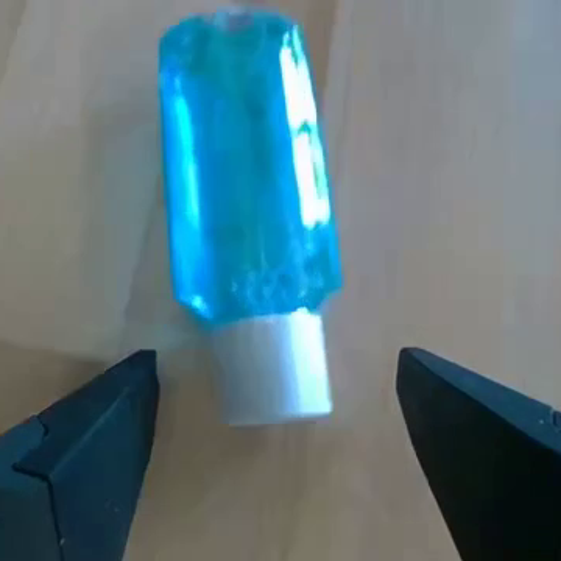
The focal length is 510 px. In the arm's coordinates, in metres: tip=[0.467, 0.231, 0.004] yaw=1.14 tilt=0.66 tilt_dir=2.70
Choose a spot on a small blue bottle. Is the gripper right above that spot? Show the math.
Small blue bottle: pixel (248, 204)
Going straight down, the gripper lands at: (288, 368)
Offset right in the image ≈ -0.008 m
Offset up in the image ≈ 0.030 m
Image right, in the arm's axes = (cos(yaw), sin(yaw)) = (cos(1.14), sin(1.14)) = (0.418, 0.909)
Image up, in the arm's axes = (-sin(yaw), cos(yaw)) = (-0.909, 0.418)
Move = offset right · image right + offset up · image up = -0.008 · (0.418, 0.909) + 0.030 · (-0.909, 0.418) = (-0.031, 0.005) m
New position = tip + move = (0.467, 0.231) + (-0.031, 0.005) = (0.436, 0.236) m
Length of the move = √((-0.031)² + 0.005²) = 0.031 m
Lined up (within 0.02 m)? 0.031 ≥ 0.02, so no
